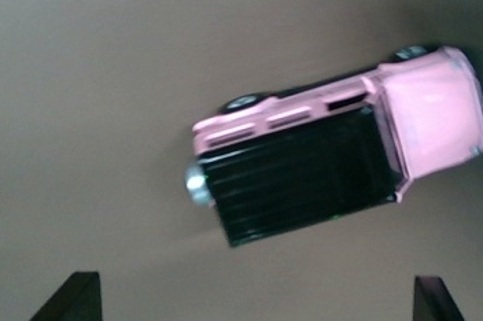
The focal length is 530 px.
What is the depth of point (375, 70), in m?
0.23
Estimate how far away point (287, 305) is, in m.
0.28
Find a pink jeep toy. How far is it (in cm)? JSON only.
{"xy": [298, 158], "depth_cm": 21.0}
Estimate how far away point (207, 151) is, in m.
0.21
